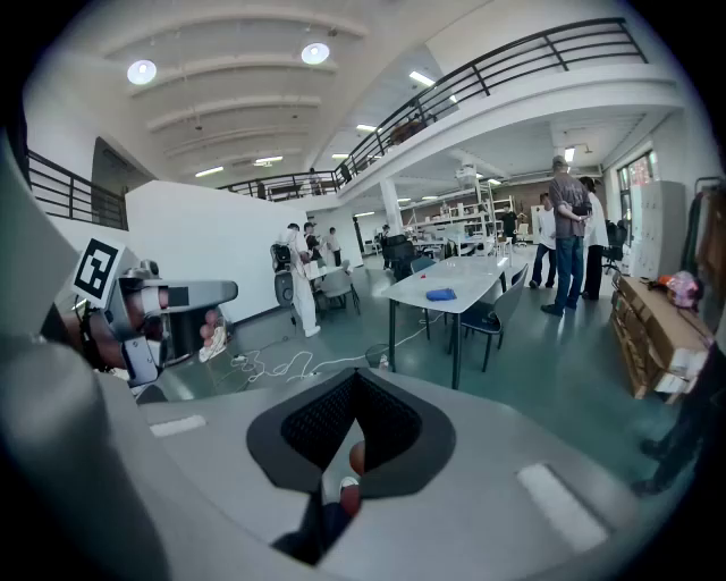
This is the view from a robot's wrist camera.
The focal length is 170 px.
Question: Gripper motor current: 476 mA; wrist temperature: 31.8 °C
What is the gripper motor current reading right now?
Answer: 476 mA

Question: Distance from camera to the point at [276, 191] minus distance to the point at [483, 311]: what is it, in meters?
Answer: My estimate is 3.39 m.

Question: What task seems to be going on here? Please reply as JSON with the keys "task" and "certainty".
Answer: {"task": "someone appears to be handling or trying out hand-held grippers in a large open workspace", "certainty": "low"}

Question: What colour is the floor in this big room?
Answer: Green, slightly teal

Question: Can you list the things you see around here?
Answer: I can see gripper jaws, a second gripper device with a black-and-white square marker, tables, chairs, several people, cardboard boxes, white cables, a balcony with black railings and ceiling lights.

